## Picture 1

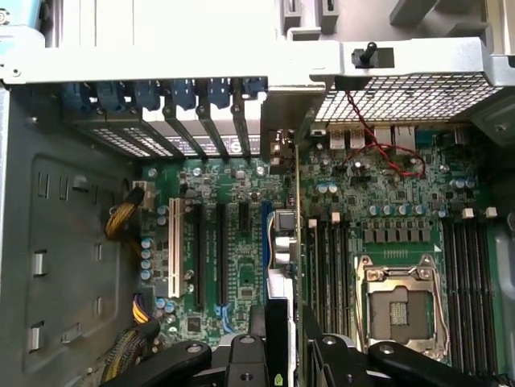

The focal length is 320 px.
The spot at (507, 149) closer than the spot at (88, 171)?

No

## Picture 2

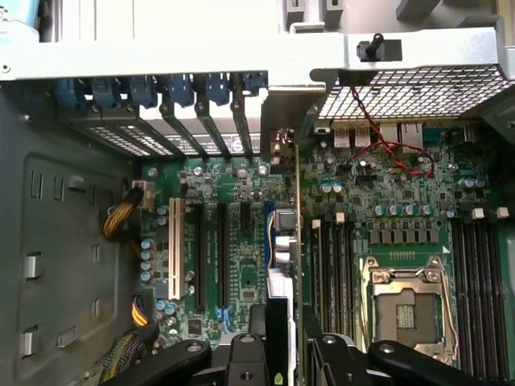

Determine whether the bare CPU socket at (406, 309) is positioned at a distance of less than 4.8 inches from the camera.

No

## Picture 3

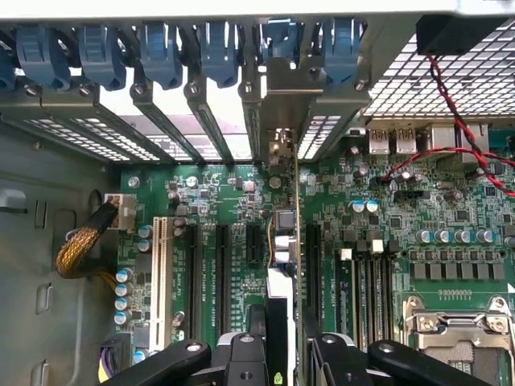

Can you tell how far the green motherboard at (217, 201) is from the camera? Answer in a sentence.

From the lens, the green motherboard at (217, 201) is about 8.8 inches away.

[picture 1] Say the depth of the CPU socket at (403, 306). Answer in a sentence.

The CPU socket at (403, 306) sits 11.0 inches from the camera.

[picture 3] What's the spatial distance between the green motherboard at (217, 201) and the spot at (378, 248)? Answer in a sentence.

The spot at (378, 248) lies at a distance from the green motherboard at (217, 201) of about 4.4 inches.

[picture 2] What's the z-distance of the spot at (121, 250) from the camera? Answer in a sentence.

The distance from the camera to the spot at (121, 250) is 10.3 inches.

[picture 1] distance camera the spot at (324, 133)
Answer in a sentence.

The spot at (324, 133) is at a depth of 10.6 inches.

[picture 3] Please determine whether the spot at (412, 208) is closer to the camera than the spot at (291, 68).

No

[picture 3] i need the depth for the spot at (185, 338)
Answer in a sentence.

The camera is separated from the spot at (185, 338) by 8.4 inches.

